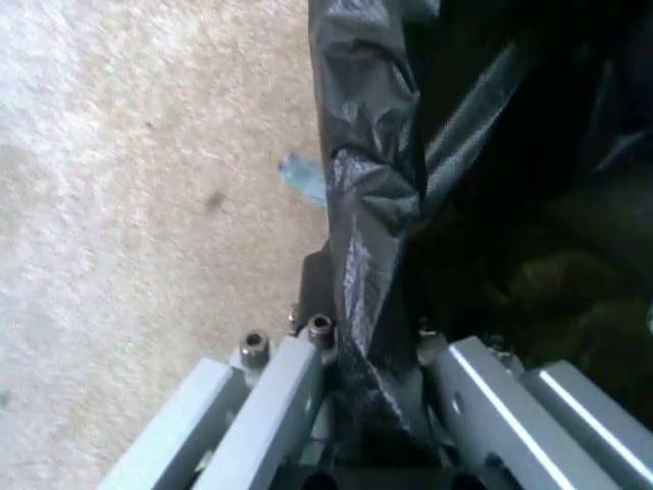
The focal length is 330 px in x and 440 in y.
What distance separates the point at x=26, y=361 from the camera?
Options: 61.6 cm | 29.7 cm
29.7 cm
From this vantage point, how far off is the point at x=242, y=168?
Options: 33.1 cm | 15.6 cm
33.1 cm
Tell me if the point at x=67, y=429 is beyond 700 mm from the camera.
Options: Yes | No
No
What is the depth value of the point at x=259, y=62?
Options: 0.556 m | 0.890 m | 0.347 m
0.347 m
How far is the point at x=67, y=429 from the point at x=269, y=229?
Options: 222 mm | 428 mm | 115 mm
222 mm
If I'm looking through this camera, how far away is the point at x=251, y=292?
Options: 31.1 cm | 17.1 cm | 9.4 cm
31.1 cm
